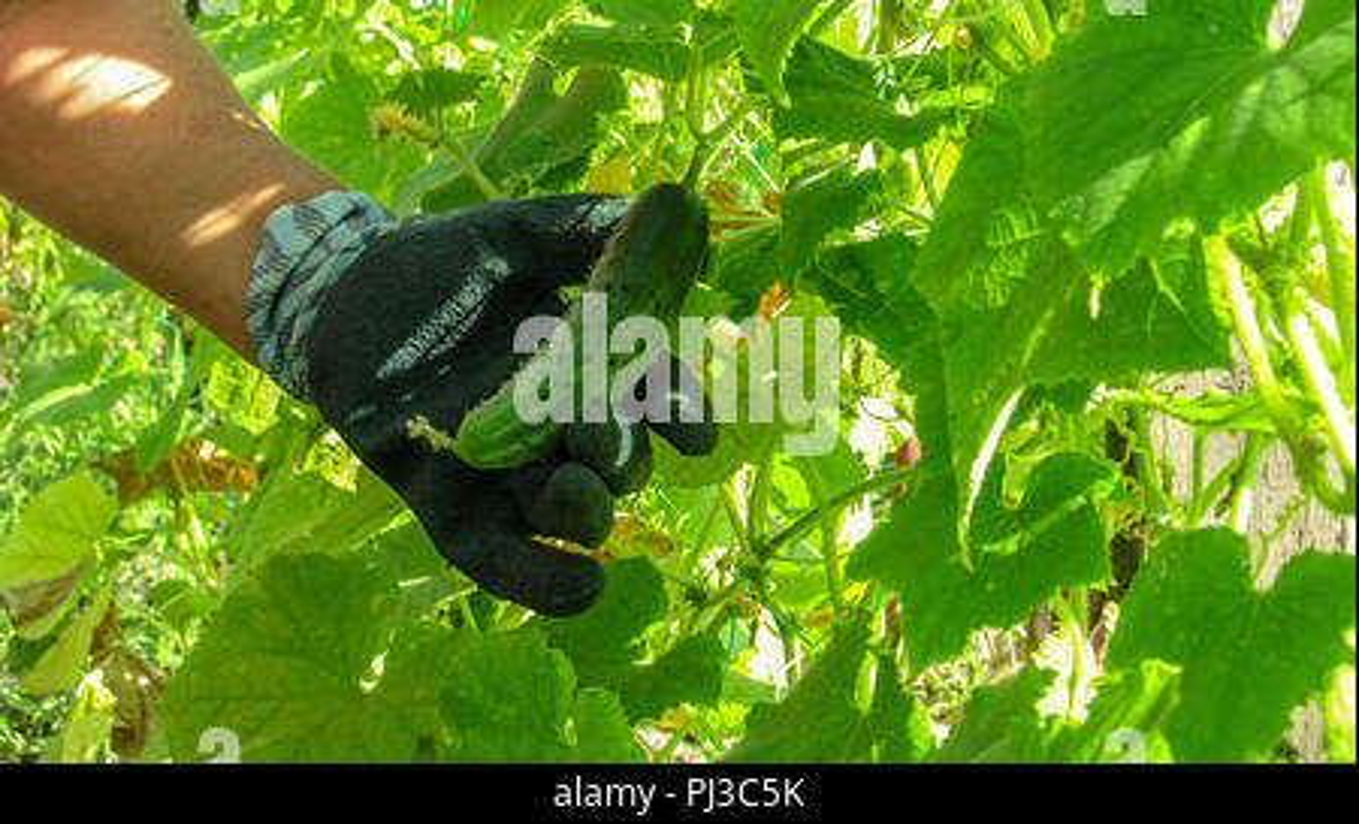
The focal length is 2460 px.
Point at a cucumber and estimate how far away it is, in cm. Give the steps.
Position in the image: (629, 291)
Opposite edges: (475, 466), (699, 200)
Span in the image = sqrt((699 - 475)^2 + (466 - 200)^2) = 348 px
Real span: about 10.7 cm
Distance = focal length * real span / span in the image = 2460 * 10.7 / 348 = 75.6 cm
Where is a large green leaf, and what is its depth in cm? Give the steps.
Position in the image: (309, 668)
Opposite edges: (167, 692), (448, 650)
Span in the image = sqrt((448 - 167)^2 + (692 - 650)^2) = 284 px
Real span: about 9.4 cm
Distance = focal length * real span / span in the image = 2460 * 9.4 / 284 = 81.4 cm
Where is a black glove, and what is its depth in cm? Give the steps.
Position in the image: (457, 360)
Opposite edges: (391, 227), (578, 608)
Span in the image = sqrt((578 - 391)^2 + (608 - 227)^2) = 424 px
Real span: about 13.7 cm
Distance = focal length * real span / span in the image = 2460 * 13.7 / 424 = 79.5 cm
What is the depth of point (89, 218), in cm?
86.4
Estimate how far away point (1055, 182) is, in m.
0.56
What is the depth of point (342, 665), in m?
0.82
